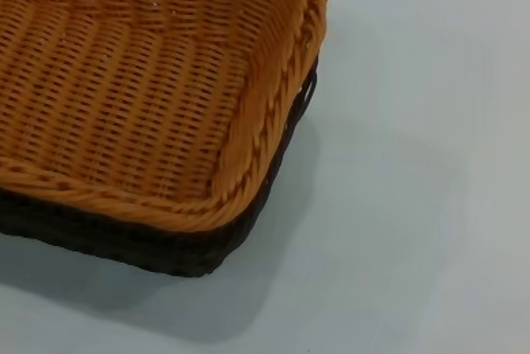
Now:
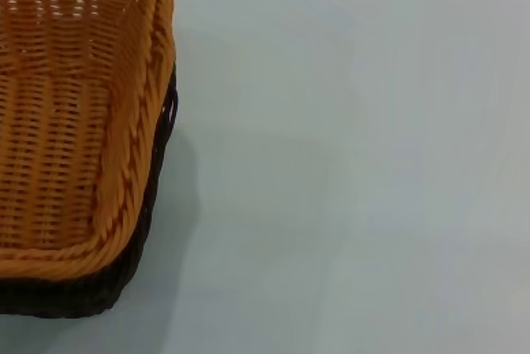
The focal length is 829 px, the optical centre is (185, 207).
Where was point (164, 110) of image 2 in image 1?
[301, 89]
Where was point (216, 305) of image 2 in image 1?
[315, 290]
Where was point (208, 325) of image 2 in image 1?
[304, 308]
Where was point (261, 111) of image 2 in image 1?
[395, 110]
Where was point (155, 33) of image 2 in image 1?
[308, 11]
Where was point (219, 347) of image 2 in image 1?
[311, 332]
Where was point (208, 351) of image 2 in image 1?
[299, 333]
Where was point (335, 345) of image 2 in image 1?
[429, 353]
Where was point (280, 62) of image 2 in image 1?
[424, 64]
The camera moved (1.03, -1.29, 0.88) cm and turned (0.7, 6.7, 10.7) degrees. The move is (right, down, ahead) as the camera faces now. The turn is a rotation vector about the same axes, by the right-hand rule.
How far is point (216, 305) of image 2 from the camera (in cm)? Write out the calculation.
Match in image 1: (315, 290)
Lens distortion: small
Corrected for the turn = (315, 290) rotated by (-0.7, -6.7, -10.7) degrees = (232, 283)
Parallax in y = 283 - 305 = -22 px
Pixels from centre = 283 - 207 = 76 px
Depth = (focal length · move down - pixels from centre · move ahead) / parallax = (829 · (-1.29) - 76 · 0.88) / (-22) = (-1069.41 - 66.88) / (-22) = -1136.29 / (-22) = 51.6 cm
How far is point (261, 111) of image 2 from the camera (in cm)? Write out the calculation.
Match in image 1: (395, 110)
Lens distortion: small
Corrected for the turn = (395, 110) rotated by (-0.7, -6.7, -10.7) degrees = (275, 95)
Parallax in y = 95 - 111 = -16 px
Pixels from centre = 95 - 207 = -112 px
Depth = (focal length · move down - pixels from centre · move ahead) / parallax = (829 · (-1.29) - (-112) · 0.88) / (-16) = (-1069.41 - (-98.56)) / (-16) = -970.85 / (-16) = 60.7 cm
